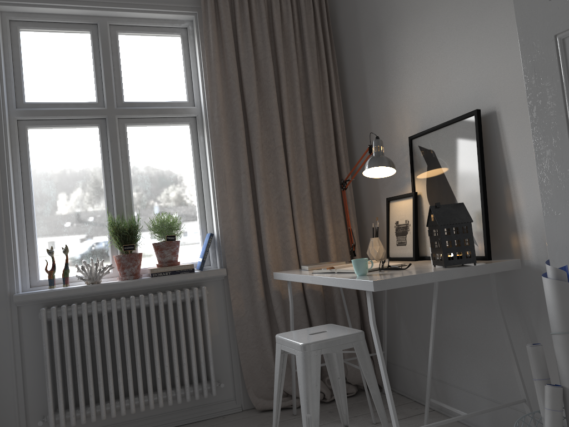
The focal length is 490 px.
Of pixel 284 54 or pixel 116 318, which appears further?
pixel 284 54

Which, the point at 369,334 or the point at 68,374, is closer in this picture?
the point at 68,374

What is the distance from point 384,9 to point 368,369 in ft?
6.12

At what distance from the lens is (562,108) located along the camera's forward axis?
154cm

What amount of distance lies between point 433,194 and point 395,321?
89 cm

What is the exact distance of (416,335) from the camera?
8.66ft

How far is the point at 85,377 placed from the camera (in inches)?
102

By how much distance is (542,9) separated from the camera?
157cm

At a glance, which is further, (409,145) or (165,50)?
(165,50)

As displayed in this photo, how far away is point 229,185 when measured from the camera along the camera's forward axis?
285 cm

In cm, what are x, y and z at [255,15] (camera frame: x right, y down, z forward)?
(-17, -119, 299)

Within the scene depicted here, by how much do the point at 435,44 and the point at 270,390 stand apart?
2038 mm

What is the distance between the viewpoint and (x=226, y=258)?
282 cm

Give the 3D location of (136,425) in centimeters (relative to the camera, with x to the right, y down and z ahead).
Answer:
(-80, 115, 265)

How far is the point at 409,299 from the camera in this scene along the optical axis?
8.76 ft

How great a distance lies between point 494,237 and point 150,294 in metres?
1.71

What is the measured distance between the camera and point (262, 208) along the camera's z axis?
2819mm

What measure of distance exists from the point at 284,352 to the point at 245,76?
1606 mm

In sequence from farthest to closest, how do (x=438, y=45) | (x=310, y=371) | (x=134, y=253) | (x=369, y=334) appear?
(x=369, y=334) → (x=134, y=253) → (x=438, y=45) → (x=310, y=371)

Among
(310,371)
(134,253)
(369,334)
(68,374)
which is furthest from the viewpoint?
(369,334)

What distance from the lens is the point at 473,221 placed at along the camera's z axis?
6.71 ft

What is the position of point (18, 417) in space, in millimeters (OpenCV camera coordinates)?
(-1328, 1023, 2455)

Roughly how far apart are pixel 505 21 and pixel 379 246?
130cm
